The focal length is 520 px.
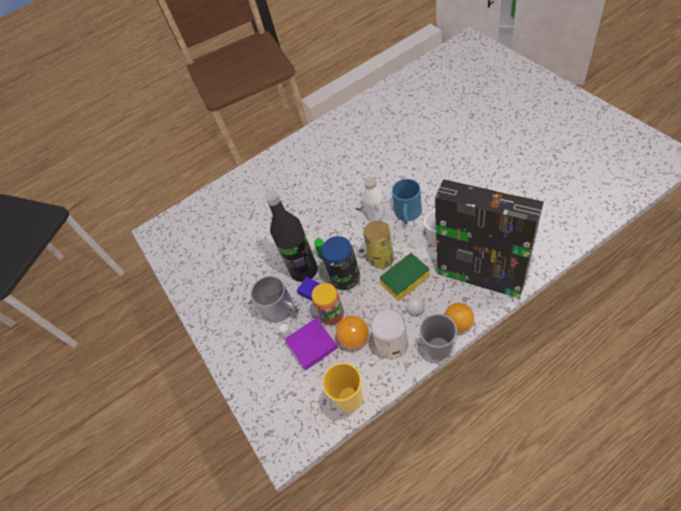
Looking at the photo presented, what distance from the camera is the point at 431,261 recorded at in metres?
1.30

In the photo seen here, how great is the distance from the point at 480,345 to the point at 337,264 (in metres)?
0.96

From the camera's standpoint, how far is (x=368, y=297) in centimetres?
127.3

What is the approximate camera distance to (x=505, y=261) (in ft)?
3.63

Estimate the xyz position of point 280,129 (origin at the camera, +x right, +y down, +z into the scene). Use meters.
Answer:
(-0.330, -0.692, 2.821)

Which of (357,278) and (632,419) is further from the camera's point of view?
(632,419)

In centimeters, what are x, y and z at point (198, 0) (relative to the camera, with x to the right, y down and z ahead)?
(-64.0, -114.6, 231.7)

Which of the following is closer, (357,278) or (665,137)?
(357,278)

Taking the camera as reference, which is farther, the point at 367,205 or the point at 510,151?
the point at 510,151

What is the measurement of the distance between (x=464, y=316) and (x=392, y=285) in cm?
19.2

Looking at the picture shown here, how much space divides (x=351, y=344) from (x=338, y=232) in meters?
0.36

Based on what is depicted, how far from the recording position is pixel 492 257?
1.11 meters

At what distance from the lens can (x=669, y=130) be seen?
234.5 centimetres

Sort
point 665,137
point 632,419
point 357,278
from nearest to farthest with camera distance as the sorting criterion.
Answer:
point 357,278 → point 665,137 → point 632,419

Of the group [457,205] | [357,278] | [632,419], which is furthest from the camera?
[632,419]

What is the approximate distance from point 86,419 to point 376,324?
59.96 inches

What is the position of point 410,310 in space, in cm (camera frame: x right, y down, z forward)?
(16.3, 12.8, 120.1)

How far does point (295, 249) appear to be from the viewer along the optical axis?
1.22 m

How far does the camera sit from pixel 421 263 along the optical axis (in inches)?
49.50

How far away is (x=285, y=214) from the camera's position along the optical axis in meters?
1.15

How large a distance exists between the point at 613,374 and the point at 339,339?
3.799 ft

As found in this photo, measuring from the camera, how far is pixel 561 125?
1.48 metres

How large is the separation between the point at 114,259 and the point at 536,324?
1.93m
